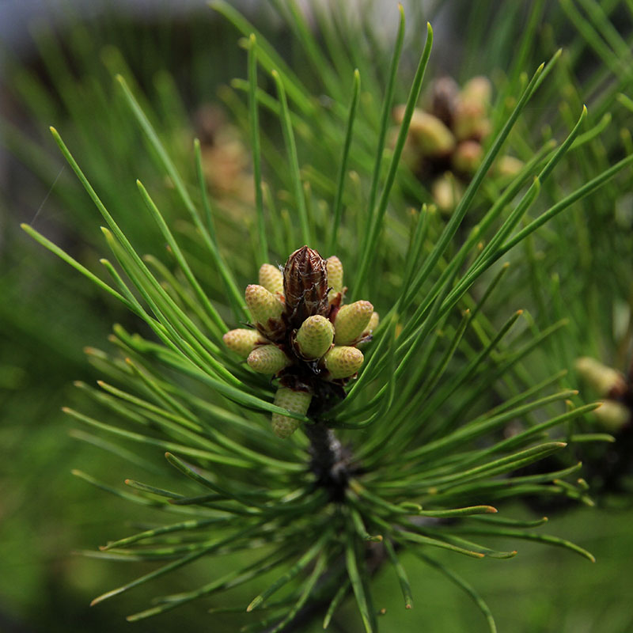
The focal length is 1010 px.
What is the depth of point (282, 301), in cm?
18.5
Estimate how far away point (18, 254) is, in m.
0.309
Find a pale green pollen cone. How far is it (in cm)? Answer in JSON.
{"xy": [428, 132], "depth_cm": 24.5}
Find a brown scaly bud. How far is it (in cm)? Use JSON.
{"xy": [305, 286], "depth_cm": 17.7}
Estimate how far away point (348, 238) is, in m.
0.236
